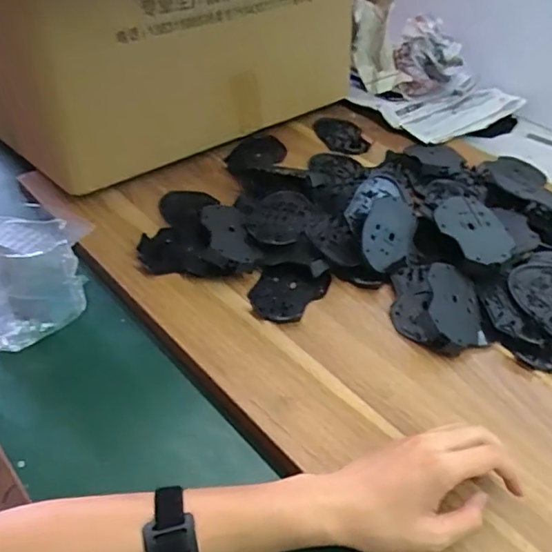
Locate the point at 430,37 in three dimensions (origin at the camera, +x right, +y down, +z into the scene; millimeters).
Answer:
(286, -440, 1016)

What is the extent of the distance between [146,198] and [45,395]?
0.990 feet

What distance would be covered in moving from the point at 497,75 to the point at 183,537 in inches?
37.99

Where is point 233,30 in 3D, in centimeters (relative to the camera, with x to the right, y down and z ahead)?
(-5.7, -33.1, 74.1)

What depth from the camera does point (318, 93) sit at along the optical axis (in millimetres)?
1163

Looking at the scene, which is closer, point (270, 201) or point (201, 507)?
point (201, 507)

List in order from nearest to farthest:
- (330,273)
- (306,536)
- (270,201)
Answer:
(306,536)
(330,273)
(270,201)

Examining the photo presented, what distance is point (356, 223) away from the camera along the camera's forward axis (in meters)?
0.670

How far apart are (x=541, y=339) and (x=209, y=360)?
33.9 cm

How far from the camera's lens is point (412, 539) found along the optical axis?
1.256 ft

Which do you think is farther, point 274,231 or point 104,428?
point 274,231

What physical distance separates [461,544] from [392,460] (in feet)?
0.274

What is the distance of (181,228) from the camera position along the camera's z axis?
66.6cm

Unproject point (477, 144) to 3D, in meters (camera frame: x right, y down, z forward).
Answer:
(0.332, -0.216, 0.906)

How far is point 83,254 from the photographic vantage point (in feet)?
2.106

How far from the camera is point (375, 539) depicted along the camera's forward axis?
0.386 meters

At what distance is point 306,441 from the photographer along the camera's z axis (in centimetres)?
48.6

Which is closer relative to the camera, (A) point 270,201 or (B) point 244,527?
(B) point 244,527

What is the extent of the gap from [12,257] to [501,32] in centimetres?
88.6

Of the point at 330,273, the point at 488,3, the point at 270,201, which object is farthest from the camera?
the point at 488,3

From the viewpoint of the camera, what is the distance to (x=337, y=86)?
1196mm

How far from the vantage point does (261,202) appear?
700mm

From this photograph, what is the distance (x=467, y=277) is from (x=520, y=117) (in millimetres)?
515
